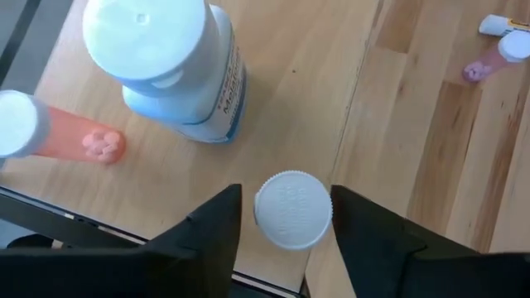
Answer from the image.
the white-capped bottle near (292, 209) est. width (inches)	1.0
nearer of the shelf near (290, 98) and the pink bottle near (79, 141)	pink bottle
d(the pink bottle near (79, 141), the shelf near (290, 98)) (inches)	4.4
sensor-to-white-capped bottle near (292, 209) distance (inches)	3.5
